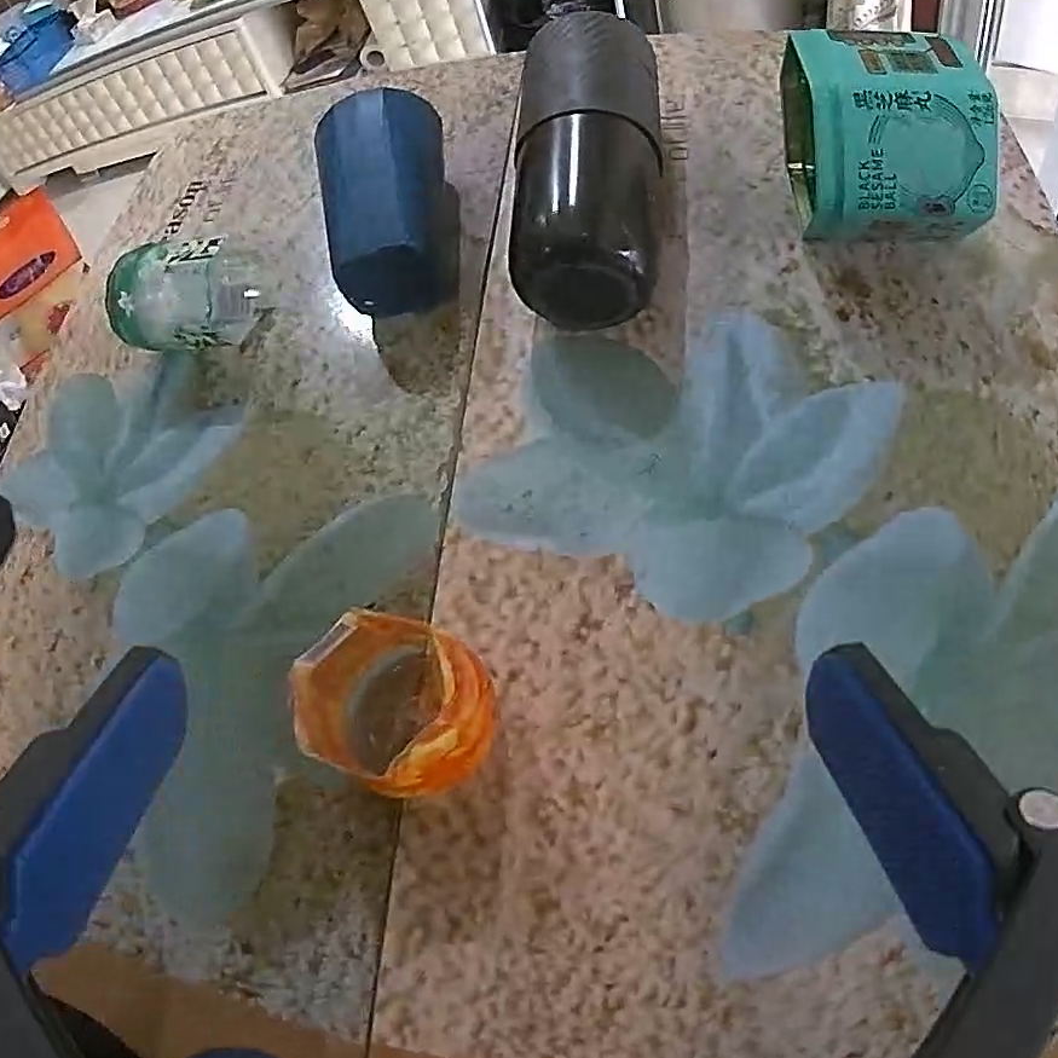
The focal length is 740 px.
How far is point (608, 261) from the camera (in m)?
0.305
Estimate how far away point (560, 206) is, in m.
0.313
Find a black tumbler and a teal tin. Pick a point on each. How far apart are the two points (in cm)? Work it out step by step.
Black tumbler: at (584, 240), depth: about 30.5 cm
Teal tin: at (886, 115), depth: about 26.6 cm
Offset across the image: about 14.1 cm
Depth offset = 30.5 - 26.6 = 3.9 cm
Distance = sqrt(offset across the image^2 + depth offset^2) = sqrt(14.1^2 + 3.9^2) = 14.6 cm
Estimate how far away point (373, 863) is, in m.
0.254
